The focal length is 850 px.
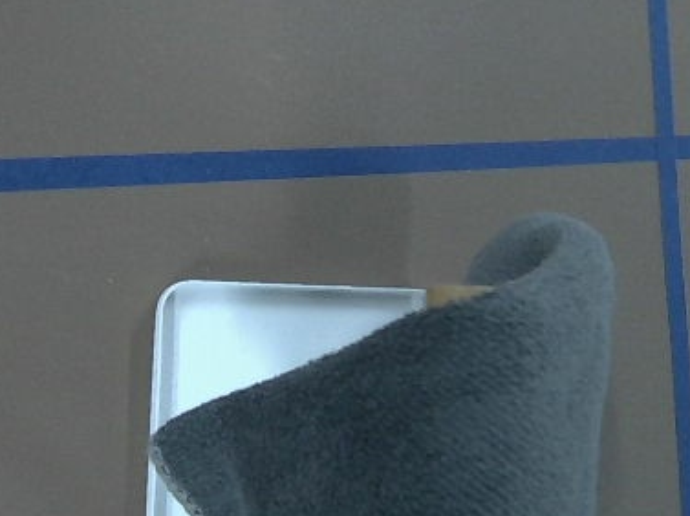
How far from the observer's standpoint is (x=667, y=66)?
0.362 meters

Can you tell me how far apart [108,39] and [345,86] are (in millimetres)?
82

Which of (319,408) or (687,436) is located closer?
(319,408)

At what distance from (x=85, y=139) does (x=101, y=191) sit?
0.017 metres

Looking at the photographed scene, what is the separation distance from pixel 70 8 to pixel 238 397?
15.6 centimetres

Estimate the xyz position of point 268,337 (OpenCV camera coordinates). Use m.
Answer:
(-0.026, 0.027, 0.288)

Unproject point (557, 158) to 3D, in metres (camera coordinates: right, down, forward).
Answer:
(0.084, -0.039, 0.339)

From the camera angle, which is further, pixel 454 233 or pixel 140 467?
pixel 454 233

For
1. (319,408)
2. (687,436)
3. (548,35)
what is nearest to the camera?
(319,408)

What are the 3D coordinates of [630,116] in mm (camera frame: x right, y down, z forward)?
(117, -58, 354)

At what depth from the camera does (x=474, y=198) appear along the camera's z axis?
323 millimetres

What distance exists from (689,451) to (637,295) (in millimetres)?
72

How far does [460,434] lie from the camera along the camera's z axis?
0.500ft

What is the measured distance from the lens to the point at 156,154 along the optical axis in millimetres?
276

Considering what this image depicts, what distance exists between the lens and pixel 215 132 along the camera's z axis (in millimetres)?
284

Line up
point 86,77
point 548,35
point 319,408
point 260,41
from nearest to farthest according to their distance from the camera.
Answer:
point 319,408
point 86,77
point 260,41
point 548,35

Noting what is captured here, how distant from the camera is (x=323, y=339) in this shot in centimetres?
29.6

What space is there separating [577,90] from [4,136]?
0.707 feet

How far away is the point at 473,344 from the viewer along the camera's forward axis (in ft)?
0.510

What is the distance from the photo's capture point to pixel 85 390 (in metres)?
0.265

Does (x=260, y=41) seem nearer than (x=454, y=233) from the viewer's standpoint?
Yes

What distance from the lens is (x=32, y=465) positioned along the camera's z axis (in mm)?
258

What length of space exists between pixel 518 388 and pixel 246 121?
162 millimetres
